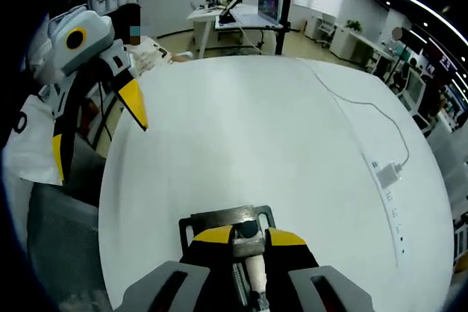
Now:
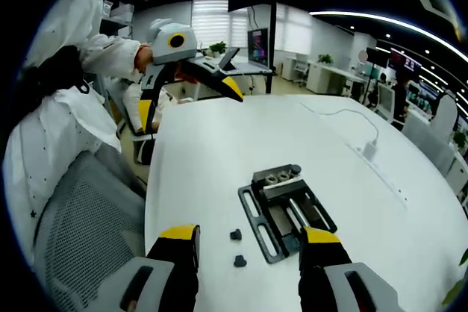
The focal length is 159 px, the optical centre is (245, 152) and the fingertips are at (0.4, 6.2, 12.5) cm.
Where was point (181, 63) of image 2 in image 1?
[94, 63]
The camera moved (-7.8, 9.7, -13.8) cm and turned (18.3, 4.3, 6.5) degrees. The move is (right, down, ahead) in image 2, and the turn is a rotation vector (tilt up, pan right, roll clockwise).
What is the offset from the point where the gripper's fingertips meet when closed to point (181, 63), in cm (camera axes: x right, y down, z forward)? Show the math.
Same point in image 1: (94, 63)
Lens distortion: too large to triangulate
Depth by eye ≈ 22.6 cm
Right of the camera ≈ -10.9 cm
Down from the camera ≈ -15.2 cm
From the fingertips = (right, down, depth) − fingertips = (-10.9, -15.2, 22.6) − (0.4, 6.2, 12.5) = (-11.3, -21.4, 10.1) cm
Between the fingers? no
